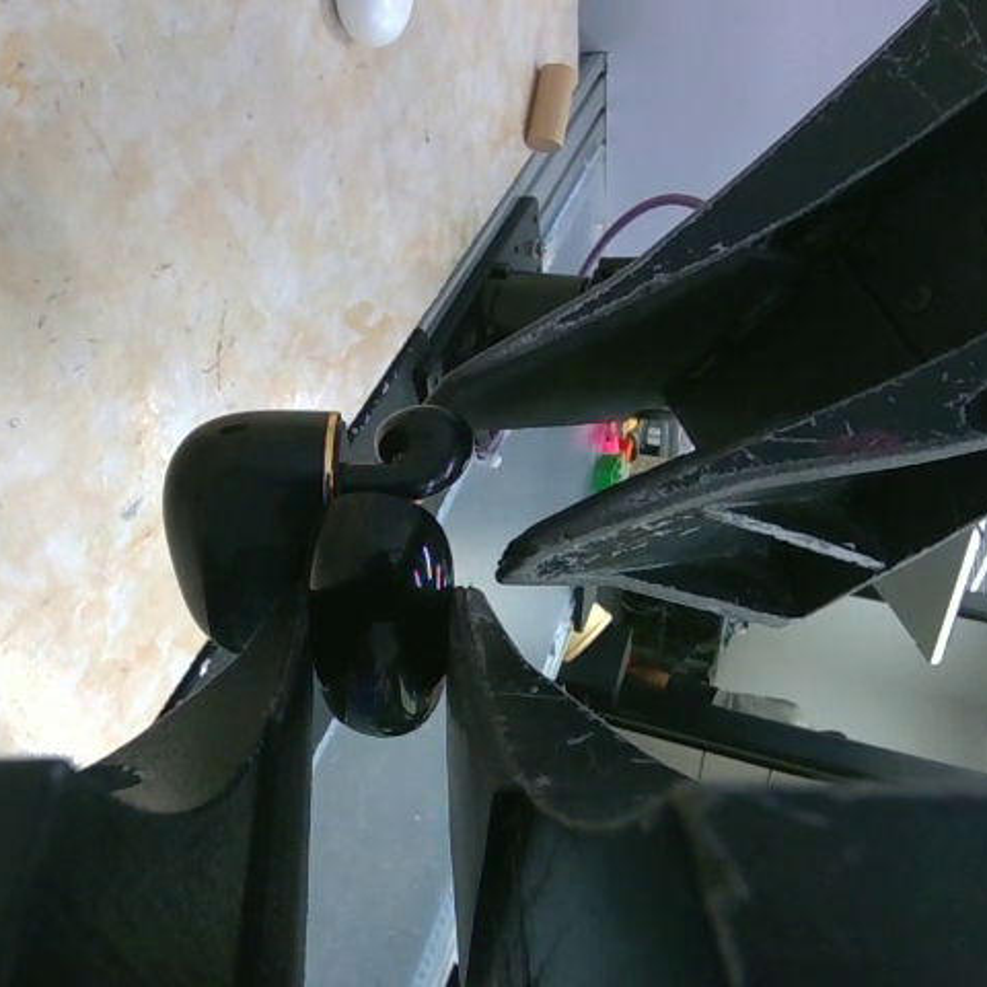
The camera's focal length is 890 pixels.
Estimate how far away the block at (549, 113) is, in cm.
58.7
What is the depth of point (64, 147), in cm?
23.8
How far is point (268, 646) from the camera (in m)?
0.115
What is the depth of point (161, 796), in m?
0.067
